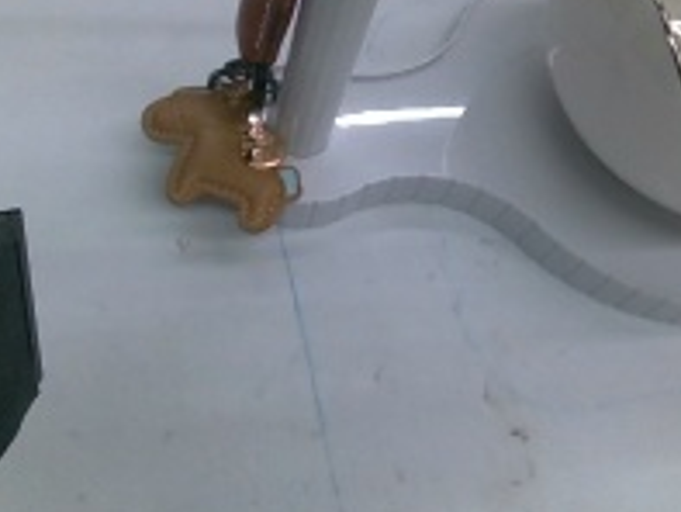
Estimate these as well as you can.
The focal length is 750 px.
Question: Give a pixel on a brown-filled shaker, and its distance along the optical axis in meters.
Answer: no brown-filled shaker visible

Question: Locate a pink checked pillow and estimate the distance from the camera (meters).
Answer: not in the image

